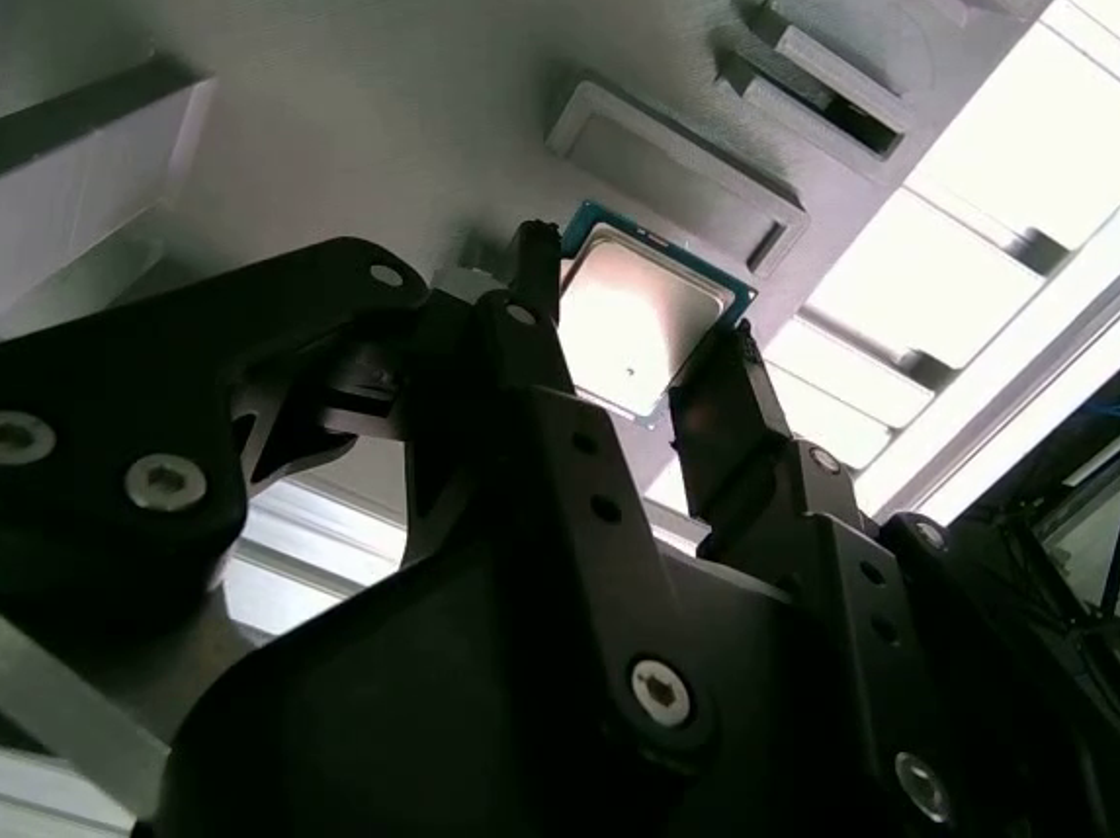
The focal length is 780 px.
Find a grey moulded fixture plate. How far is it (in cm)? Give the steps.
Location: (702, 192)
Edges: (561, 114), (790, 248)
Apparent size = sqrt((790 - 561)^2 + (248 - 114)^2) = 265 px
Real size ≈ 5.8 cm
Distance = focal length * real size / apparent size = 780 * 5.8 / 265 = 17.1 cm
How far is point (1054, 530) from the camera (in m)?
1.188
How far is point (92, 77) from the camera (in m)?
0.165
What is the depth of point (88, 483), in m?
0.064
